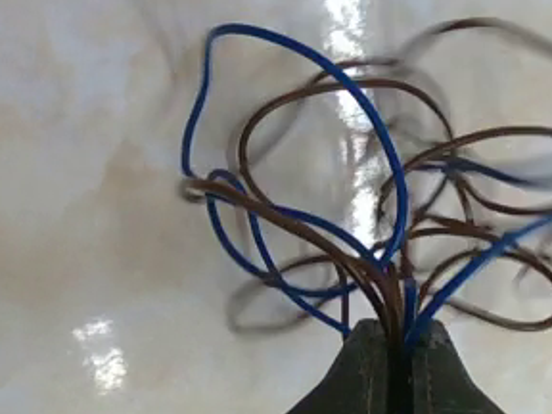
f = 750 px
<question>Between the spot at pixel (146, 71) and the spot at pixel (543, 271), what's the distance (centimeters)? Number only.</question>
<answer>12.6</answer>
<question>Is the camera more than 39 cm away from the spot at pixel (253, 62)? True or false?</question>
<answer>false</answer>
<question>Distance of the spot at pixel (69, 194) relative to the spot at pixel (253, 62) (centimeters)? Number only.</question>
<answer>4.9</answer>
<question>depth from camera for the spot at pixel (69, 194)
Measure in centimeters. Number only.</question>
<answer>16.9</answer>
